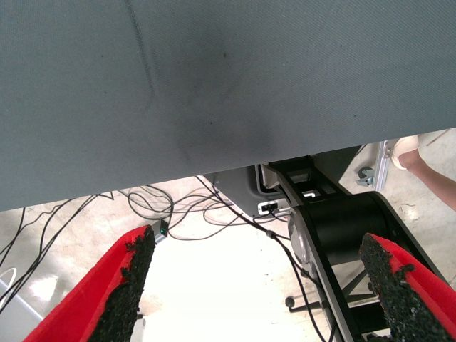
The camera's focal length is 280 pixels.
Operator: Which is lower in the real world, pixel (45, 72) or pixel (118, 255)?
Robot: pixel (45, 72)
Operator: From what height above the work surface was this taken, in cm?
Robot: 18.1
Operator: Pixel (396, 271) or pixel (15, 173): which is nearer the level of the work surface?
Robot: pixel (15, 173)
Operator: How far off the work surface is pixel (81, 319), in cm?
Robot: 14.6
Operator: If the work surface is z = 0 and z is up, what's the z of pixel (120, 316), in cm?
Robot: 14.2
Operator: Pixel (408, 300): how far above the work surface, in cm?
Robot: 14.8
